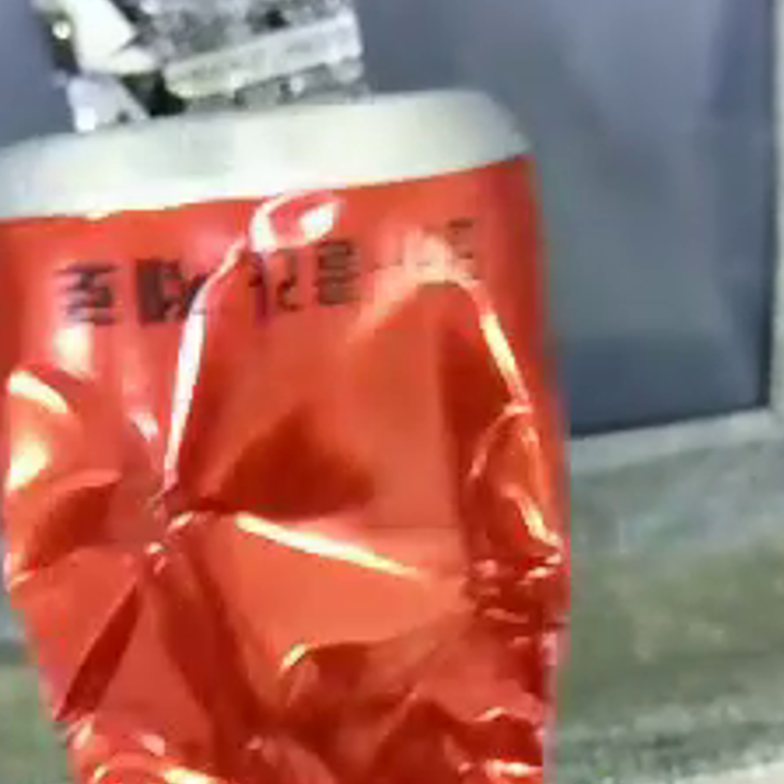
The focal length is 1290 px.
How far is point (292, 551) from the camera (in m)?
0.096
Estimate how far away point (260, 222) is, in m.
0.088
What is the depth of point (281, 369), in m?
0.091
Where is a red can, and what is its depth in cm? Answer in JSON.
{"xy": [260, 323], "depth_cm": 9.0}
